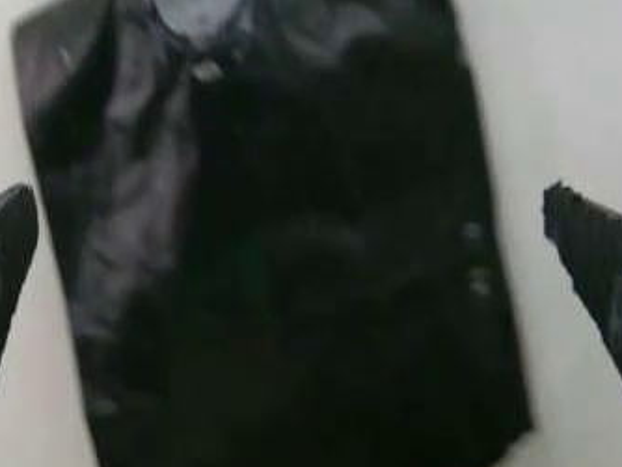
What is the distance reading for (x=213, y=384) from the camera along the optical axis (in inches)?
15.97

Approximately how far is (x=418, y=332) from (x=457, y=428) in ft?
0.183

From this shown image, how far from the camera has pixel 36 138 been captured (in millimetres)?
374

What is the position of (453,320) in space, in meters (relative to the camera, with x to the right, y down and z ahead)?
(0.084, 0.039, 0.382)

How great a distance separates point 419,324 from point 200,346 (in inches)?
5.55

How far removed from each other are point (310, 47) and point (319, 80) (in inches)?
0.61

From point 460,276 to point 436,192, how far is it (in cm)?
4.2

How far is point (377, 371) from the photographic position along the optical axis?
393 mm

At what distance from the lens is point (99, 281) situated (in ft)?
1.306

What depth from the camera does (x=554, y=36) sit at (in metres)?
0.363

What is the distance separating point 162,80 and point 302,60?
0.272 ft

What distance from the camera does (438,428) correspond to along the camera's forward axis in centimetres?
40.1

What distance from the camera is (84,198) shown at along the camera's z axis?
381 mm

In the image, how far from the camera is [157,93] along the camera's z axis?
0.351 m

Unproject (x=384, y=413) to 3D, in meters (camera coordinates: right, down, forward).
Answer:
(0.045, 0.086, 0.401)

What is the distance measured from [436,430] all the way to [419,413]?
1.4 cm

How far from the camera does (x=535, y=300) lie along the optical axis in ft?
1.325

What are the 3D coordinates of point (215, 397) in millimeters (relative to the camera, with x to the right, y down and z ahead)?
(-66, 83, 408)
